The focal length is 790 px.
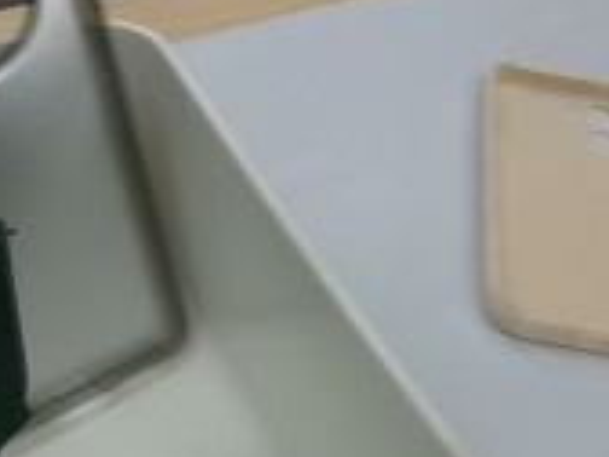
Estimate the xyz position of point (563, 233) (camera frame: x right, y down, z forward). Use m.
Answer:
(0.111, 0.002, 0.331)

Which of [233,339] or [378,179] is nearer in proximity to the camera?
[233,339]

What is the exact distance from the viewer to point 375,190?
0.341m

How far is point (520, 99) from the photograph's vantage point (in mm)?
395

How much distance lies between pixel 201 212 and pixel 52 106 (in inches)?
2.13

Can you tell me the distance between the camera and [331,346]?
0.616ft

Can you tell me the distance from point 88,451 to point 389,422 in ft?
0.372

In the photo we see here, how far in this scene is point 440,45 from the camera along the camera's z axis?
0.426m

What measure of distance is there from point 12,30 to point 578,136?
1.004 ft

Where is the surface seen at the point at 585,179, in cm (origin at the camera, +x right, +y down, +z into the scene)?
(13.0, -2.3, 35.7)

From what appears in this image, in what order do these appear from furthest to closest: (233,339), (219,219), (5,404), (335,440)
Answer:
1. (233,339)
2. (219,219)
3. (335,440)
4. (5,404)

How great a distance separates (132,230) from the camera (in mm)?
259

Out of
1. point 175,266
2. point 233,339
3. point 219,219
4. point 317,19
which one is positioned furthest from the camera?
point 317,19

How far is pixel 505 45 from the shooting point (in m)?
0.433

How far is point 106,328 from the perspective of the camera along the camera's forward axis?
0.852 feet

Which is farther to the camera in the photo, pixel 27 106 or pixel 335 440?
pixel 27 106

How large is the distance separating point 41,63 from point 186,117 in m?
0.046

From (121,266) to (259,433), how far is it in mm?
69

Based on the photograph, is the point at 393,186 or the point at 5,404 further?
the point at 393,186

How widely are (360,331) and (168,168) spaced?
0.371 feet

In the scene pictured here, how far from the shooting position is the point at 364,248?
0.317 metres

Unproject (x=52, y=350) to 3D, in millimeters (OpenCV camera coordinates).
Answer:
(-78, 38, 252)

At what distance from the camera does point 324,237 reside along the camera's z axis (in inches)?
12.58
